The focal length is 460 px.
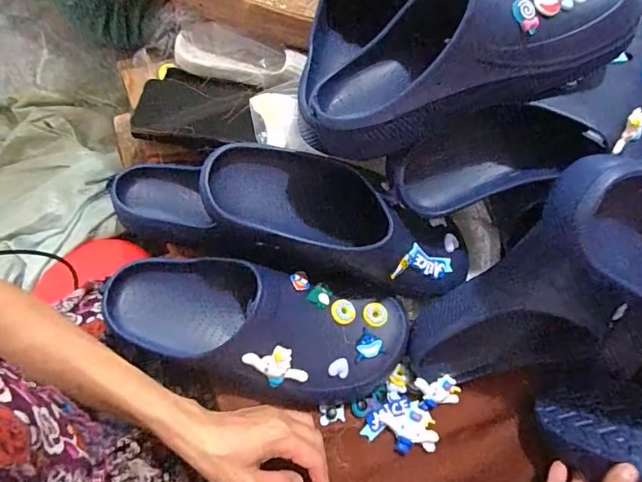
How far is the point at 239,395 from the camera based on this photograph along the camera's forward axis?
48.2 centimetres

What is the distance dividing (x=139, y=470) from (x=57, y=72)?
143.9 centimetres

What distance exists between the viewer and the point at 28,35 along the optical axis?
60.37 inches

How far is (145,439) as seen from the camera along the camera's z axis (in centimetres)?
48.3

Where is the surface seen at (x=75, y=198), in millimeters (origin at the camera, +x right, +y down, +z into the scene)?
(-532, -94, 992)

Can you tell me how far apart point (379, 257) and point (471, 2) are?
0.829ft

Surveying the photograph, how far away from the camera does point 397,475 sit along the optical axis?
47.8 cm

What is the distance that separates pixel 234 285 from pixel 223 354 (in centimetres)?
8.9

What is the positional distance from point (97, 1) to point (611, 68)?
1359mm

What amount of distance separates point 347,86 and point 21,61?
154.4 centimetres

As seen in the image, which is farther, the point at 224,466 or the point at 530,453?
the point at 530,453

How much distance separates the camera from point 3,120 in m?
1.20

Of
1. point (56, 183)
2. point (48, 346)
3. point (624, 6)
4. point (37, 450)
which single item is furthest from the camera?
point (56, 183)

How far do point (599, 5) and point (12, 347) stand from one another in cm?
53.7

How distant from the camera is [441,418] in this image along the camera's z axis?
497 millimetres

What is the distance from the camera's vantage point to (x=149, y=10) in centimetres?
127.4

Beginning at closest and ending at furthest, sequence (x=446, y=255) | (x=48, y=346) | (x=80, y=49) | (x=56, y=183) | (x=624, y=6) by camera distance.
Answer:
(x=624, y=6) → (x=48, y=346) → (x=446, y=255) → (x=56, y=183) → (x=80, y=49)

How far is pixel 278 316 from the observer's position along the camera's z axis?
0.44 meters

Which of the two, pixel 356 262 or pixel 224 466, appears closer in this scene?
pixel 224 466

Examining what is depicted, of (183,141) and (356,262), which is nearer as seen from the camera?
(356,262)

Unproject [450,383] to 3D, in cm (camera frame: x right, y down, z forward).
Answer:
(13.5, 14.6, 49.4)

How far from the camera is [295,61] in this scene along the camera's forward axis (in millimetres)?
531

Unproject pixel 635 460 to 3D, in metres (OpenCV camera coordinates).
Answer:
(0.264, 0.182, 0.407)
